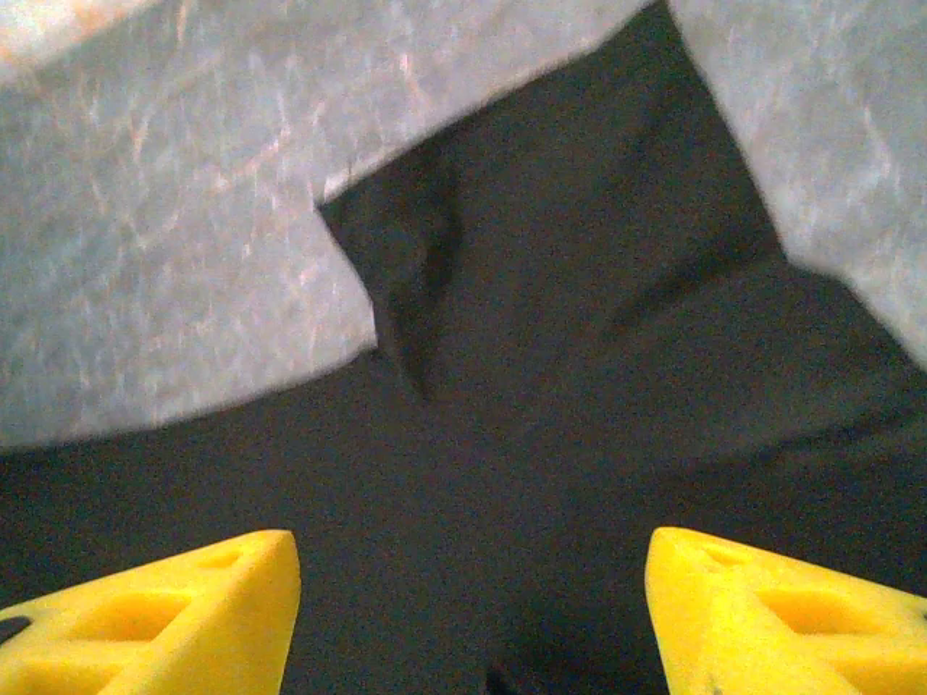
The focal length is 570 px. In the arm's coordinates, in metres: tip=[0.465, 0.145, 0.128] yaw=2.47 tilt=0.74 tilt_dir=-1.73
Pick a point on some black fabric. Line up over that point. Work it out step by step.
Black fabric: at (606, 362)
Going straight down, the gripper lands at: (601, 496)
Offset right in the picture ≈ 0.004 m
Offset up in the picture ≈ 0.045 m
Picture right, in the arm's axes = (cos(yaw), sin(yaw)) = (cos(2.47), sin(2.47)) = (-0.783, 0.622)
Picture up, in the arm's axes = (-sin(yaw), cos(yaw)) = (-0.622, -0.783)
Move = offset right * picture right + offset up * picture up = 0.004 * (-0.783, 0.622) + 0.045 * (-0.622, -0.783) = (-0.031, -0.033) m
New position = tip + move = (0.465, 0.145) + (-0.031, -0.033) = (0.434, 0.112) m
Distance to move = sqrt((-0.031)^2 + (-0.033)^2) = 0.045 m
Already lined up (within 0.02 m)? 0.045 >= 0.02, so no
